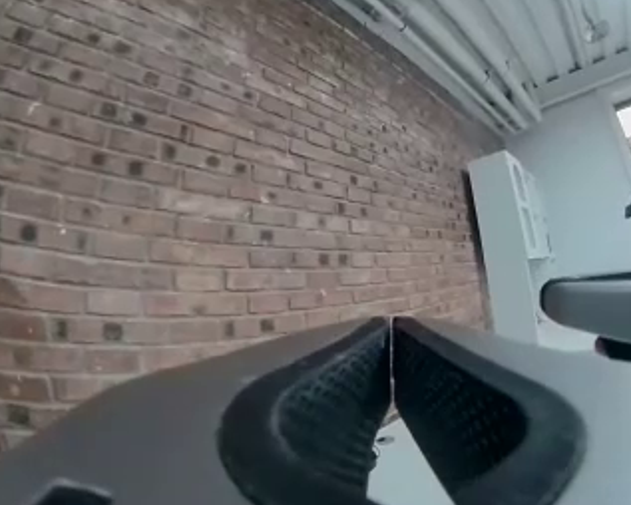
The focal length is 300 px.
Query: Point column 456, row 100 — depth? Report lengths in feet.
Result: About 6.0 feet.
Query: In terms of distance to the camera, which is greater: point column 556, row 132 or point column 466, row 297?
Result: The farther one is point column 556, row 132.
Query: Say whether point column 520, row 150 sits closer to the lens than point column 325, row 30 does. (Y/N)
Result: N
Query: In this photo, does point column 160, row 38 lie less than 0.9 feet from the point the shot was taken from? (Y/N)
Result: N
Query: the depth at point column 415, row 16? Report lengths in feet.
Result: It's 3.7 feet away.
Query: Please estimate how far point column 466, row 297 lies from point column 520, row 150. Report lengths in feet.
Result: 6.1 feet or so.
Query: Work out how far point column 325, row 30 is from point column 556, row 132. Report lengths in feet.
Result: 7.9 feet
